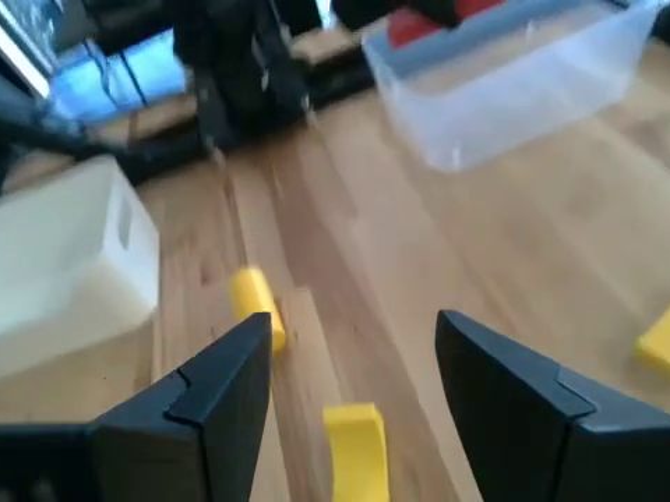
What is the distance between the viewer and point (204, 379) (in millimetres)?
70

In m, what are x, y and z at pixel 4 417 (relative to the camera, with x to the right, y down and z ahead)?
(-0.263, 0.133, 0.345)

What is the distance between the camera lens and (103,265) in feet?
1.026

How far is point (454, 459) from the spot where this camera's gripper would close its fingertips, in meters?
0.177

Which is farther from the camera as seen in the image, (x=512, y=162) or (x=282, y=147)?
(x=282, y=147)

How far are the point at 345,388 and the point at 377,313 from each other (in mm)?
58

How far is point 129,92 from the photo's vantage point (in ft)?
2.181

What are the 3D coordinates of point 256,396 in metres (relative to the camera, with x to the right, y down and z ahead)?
(-0.015, 0.028, 0.087)

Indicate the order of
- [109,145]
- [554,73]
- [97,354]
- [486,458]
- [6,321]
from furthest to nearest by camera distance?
[109,145], [6,321], [97,354], [554,73], [486,458]

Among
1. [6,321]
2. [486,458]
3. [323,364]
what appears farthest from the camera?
[6,321]

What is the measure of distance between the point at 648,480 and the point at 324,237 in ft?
1.091

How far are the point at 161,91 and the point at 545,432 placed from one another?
26.91 inches

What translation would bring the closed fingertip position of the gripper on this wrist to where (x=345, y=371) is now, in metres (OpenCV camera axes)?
(0.001, 0.060, 0.187)

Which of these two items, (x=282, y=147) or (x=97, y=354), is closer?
(x=97, y=354)

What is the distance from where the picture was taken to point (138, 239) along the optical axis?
1.238ft

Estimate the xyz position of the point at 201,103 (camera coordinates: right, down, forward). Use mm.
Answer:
(-156, -172, 521)

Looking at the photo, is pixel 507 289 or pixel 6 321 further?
pixel 6 321

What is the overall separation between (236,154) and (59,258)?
0.683 feet

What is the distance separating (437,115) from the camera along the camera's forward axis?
13.09 inches

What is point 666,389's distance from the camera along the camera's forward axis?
243 millimetres

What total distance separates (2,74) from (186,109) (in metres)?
2.913

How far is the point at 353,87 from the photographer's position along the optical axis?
0.494 m

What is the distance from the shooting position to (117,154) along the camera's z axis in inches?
18.44

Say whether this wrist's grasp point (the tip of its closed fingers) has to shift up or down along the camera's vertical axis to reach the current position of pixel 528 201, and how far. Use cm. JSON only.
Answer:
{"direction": "up", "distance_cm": 5.6}

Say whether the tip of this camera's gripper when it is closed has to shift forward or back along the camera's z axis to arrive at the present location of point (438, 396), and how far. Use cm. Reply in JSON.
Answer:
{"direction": "forward", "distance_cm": 16.2}

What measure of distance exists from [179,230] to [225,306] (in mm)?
117

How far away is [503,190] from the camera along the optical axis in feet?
1.171
